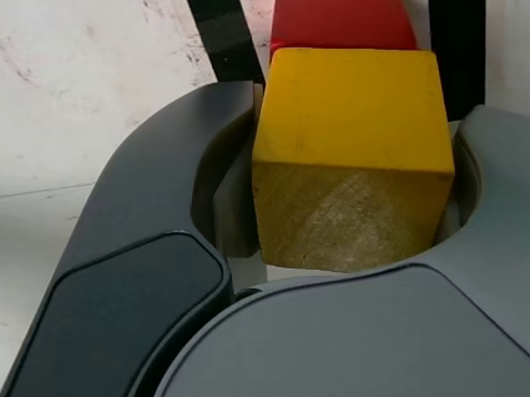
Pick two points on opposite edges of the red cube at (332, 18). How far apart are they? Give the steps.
Real size ≈ 4.0 cm
Endpoints: (272, 21), (408, 15)
Size in the image = √((408 − 272)² + (21 − 15)²) = 136 px
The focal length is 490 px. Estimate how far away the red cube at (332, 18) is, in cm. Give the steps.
Distance from the camera = focal length × real size / size in the image = 490 × 4.0 / 136 = 14.4 cm
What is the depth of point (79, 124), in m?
0.208
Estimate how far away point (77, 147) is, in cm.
21.7
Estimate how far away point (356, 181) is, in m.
0.095
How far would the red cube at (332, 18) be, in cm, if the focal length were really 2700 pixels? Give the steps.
Distance from the camera = focal length × real size / size in the image = 2700 × 4.0 / 136 = 79.4 cm
